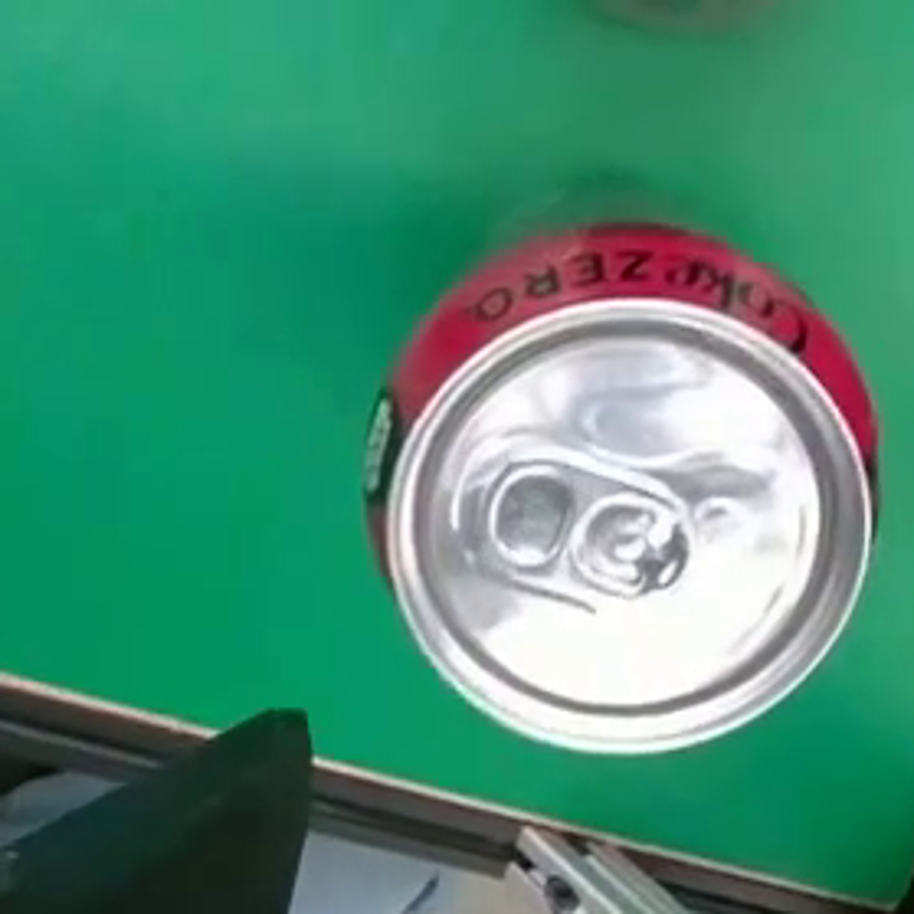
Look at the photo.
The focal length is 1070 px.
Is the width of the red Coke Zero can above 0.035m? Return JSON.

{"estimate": true}

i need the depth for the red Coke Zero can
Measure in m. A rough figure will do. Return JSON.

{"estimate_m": 0.12}

